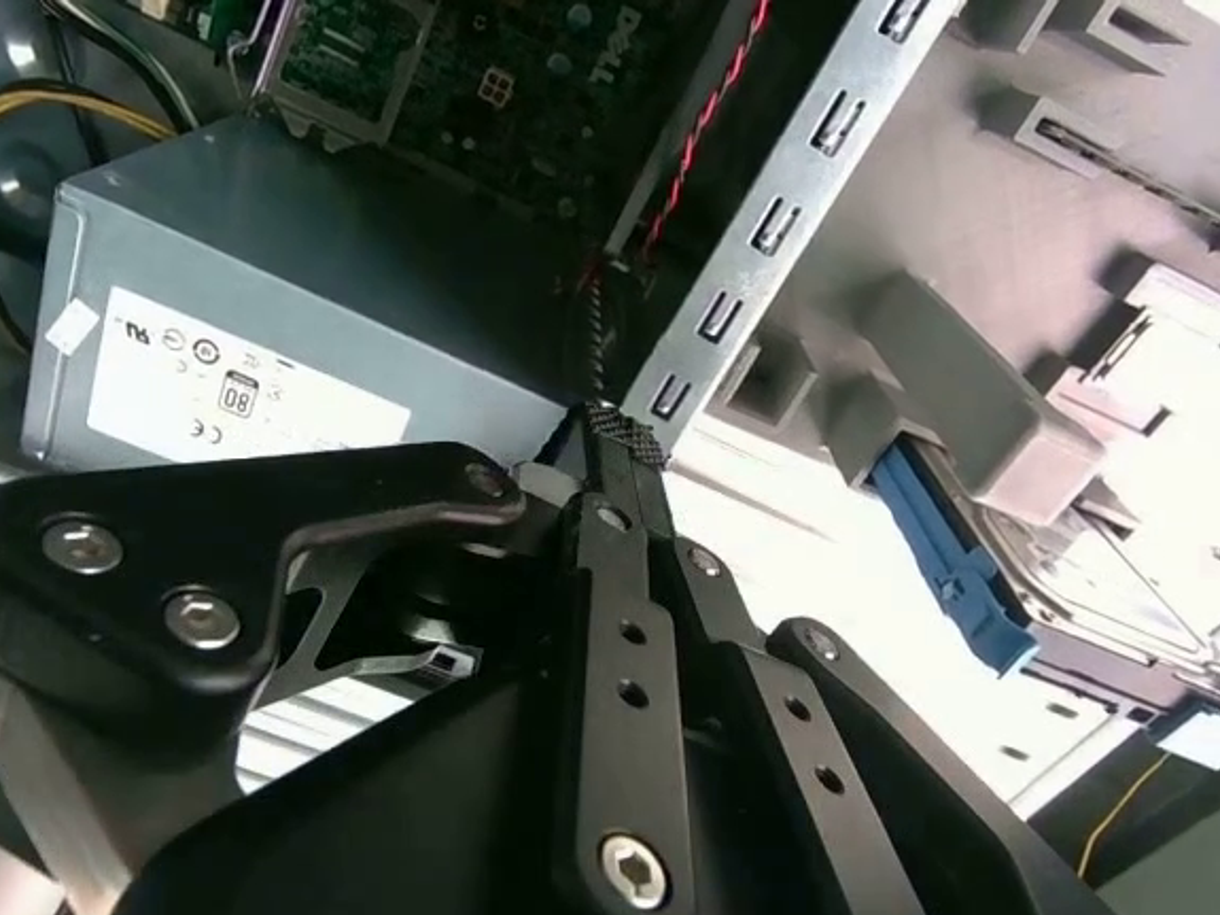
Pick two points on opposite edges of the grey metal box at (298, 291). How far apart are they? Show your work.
Real size ≈ 14.6 cm
Opposite edges: (43, 295), (550, 288)
Size in pixels = √((550 − 43)² + (295 − 288)²) = 507 px
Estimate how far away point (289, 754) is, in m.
0.510
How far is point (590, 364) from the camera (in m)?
0.237
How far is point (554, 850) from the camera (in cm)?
6.3
